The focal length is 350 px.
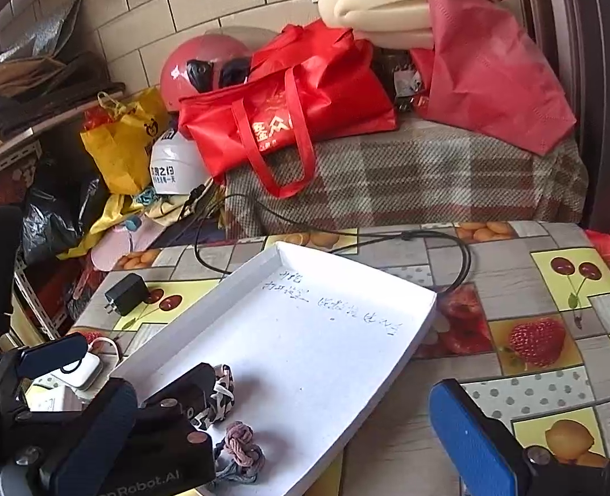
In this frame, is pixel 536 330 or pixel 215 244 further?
pixel 215 244

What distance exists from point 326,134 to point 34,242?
870 mm

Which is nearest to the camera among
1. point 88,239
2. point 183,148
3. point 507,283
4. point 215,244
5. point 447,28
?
point 507,283

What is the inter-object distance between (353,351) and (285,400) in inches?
3.60

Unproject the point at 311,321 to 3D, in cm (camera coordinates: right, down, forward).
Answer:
(0.9, 8.8, 41.8)

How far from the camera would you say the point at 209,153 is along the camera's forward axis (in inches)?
25.87

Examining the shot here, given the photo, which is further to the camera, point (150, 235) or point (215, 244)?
point (150, 235)

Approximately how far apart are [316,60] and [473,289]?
0.442 m

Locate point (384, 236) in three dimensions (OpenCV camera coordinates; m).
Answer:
(0.126, -0.020, 0.552)

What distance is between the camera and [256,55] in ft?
2.101

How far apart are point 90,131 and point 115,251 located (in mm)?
323

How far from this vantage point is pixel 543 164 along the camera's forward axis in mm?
496

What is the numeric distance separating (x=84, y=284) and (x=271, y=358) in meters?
0.793

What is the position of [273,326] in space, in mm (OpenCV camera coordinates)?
(-38, 95, 421)

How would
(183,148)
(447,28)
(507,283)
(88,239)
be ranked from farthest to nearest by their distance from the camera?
(88,239) → (183,148) → (447,28) → (507,283)

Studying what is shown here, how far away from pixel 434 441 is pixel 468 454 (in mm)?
225

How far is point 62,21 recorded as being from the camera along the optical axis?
70.7 cm

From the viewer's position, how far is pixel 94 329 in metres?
0.488

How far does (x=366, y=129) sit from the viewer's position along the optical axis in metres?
0.623

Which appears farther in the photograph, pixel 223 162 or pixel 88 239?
pixel 88 239

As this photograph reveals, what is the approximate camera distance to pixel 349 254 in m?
0.533

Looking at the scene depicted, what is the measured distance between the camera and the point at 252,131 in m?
0.613

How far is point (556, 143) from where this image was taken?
1.502ft
